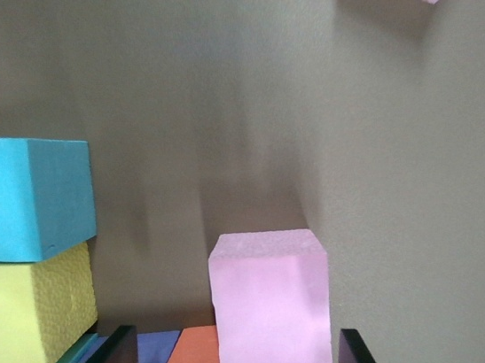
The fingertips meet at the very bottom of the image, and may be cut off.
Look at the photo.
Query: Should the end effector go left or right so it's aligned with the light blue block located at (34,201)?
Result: left
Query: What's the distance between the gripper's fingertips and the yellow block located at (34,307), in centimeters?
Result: 10.7 cm
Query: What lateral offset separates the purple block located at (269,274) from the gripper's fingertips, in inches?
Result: right by 0.6 in
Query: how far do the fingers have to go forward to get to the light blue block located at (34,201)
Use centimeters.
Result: 0.6 cm
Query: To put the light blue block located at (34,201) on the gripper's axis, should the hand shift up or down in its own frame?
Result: up
